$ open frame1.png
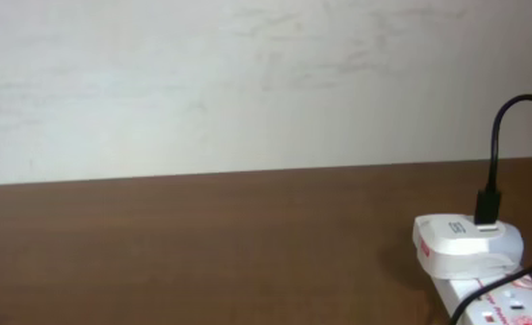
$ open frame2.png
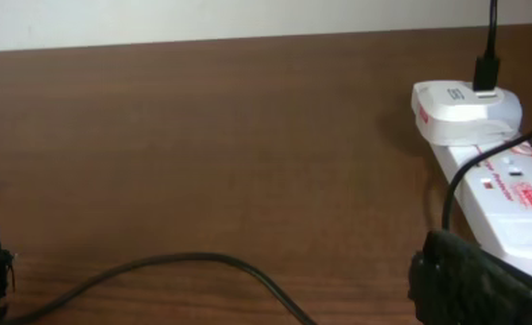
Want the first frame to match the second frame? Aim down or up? down
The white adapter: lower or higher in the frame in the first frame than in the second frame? lower
